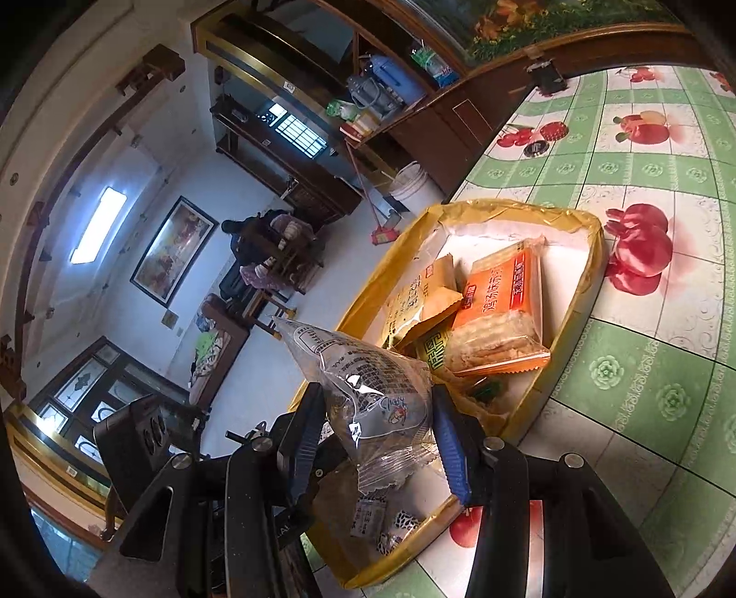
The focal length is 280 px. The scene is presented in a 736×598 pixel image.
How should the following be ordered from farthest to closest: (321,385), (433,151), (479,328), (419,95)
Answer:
(433,151) → (419,95) → (479,328) → (321,385)

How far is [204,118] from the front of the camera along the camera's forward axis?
9.069ft

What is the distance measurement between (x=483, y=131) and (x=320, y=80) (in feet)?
4.199

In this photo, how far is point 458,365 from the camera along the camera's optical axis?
0.158 metres

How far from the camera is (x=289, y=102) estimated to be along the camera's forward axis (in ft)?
5.438

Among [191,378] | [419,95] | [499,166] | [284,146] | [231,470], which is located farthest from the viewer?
[191,378]

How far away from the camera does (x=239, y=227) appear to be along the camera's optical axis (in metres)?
2.739

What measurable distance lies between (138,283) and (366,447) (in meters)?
5.603

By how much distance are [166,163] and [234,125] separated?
149.7 centimetres

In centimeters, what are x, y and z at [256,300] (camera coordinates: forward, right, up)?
(306.4, -136.2, 19.5)

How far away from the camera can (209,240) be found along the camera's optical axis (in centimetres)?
425.5

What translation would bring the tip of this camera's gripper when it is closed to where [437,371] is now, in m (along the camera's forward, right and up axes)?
(0.047, 0.038, 0.002)

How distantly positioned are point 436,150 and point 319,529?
5.405ft

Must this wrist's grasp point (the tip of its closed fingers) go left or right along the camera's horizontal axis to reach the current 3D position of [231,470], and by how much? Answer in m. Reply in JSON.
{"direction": "left", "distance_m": 0.041}

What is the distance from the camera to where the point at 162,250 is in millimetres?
3846

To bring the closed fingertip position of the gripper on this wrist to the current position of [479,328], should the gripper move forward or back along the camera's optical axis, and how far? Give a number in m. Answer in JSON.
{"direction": "forward", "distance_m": 0.027}

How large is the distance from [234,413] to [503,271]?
346.3cm

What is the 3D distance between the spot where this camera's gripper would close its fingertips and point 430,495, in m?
0.093

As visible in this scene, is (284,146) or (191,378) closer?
(284,146)

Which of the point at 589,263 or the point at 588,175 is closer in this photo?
the point at 589,263

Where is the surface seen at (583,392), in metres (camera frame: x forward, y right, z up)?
(0.126, 0.119, -0.043)

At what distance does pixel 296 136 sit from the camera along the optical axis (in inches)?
160.47

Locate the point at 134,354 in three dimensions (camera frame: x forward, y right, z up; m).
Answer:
(3.897, -4.580, -0.708)

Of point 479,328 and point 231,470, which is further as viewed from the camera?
point 479,328

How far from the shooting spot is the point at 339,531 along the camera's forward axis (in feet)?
0.571

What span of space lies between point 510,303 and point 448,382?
0.061 metres

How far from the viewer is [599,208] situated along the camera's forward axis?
0.167m
